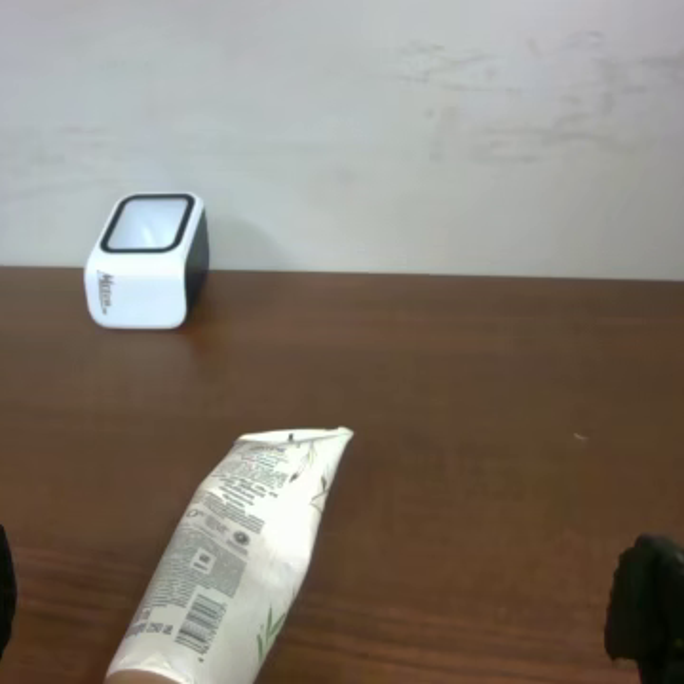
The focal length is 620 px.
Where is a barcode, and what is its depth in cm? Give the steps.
Position in the image: (204, 616)
Endpoints: (190, 646), (211, 602)
Apparent size = sqrt((211 - 190)**2 + (646 - 602)**2) = 49 px
Actual size ~ 1.9 cm
Depth = focal length * actual size / apparent size = 620 * 1.9 / 49 = 24.0 cm
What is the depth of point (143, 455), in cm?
39.5
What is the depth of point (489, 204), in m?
0.579
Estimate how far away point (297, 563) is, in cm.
28.9
